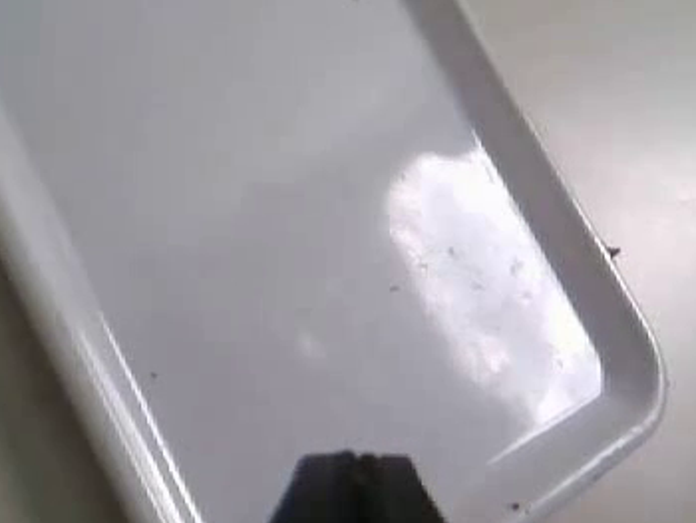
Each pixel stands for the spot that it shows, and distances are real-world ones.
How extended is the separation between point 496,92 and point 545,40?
0.058 metres

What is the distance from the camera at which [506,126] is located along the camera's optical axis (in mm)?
344

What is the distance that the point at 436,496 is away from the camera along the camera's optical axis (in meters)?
0.265

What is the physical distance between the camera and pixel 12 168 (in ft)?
0.749

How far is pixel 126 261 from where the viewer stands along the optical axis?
0.789ft

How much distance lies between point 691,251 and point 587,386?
9.9 centimetres

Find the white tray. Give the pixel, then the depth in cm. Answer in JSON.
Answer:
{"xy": [42, 259], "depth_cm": 21.9}

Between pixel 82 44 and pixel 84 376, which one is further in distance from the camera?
pixel 82 44

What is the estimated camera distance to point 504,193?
1.094 feet

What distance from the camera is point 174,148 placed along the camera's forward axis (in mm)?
263

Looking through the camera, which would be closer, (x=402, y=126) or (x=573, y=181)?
(x=402, y=126)

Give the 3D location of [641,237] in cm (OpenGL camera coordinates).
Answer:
(11.1, 0.9, -37.0)

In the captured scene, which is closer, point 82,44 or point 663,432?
point 82,44

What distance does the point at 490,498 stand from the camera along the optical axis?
0.274 metres

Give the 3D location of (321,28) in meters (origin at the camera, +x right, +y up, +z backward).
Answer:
(-0.009, 0.075, -0.316)

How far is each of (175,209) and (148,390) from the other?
0.051 m

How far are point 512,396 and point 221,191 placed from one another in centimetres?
10.8

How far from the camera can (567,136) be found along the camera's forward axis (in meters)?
0.371
